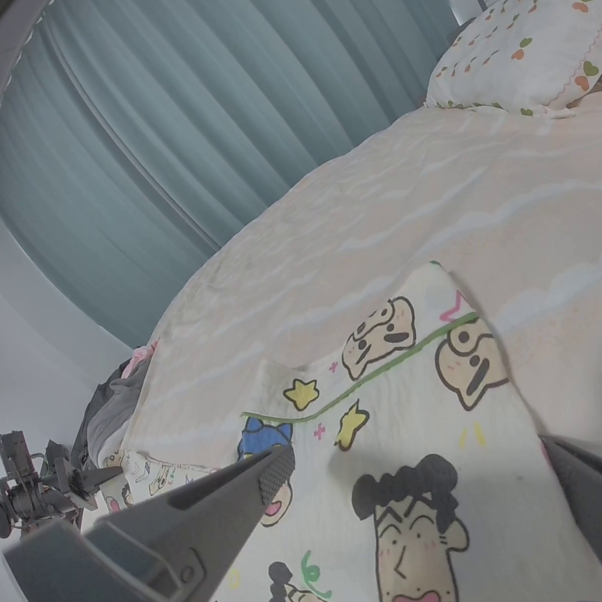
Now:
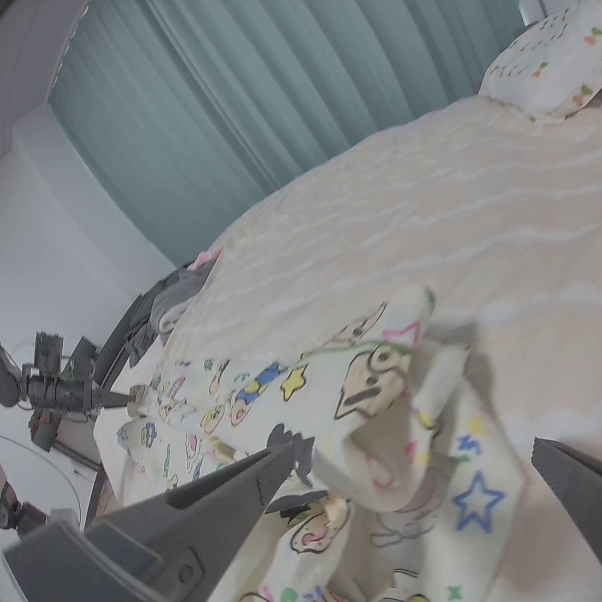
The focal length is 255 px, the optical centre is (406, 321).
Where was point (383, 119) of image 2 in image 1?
[322, 155]
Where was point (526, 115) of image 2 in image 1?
[516, 110]
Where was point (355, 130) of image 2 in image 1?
[294, 171]
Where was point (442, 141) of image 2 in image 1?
[404, 161]
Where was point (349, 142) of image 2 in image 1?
[288, 184]
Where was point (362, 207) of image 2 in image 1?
[304, 288]
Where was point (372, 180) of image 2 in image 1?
[315, 234]
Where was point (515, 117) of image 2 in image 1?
[496, 117]
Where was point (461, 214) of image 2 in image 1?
[534, 323]
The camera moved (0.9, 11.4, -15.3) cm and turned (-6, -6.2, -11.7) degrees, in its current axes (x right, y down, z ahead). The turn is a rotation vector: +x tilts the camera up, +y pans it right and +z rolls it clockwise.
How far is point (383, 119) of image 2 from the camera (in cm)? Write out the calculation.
Match in image 1: (322, 155)
Lens distortion: too large to triangulate
Depth by eye ~ 115.8 cm
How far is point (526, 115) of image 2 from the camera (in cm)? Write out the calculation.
Match in image 1: (516, 110)
Lens distortion: too large to triangulate
Depth by eye ~ 38.3 cm
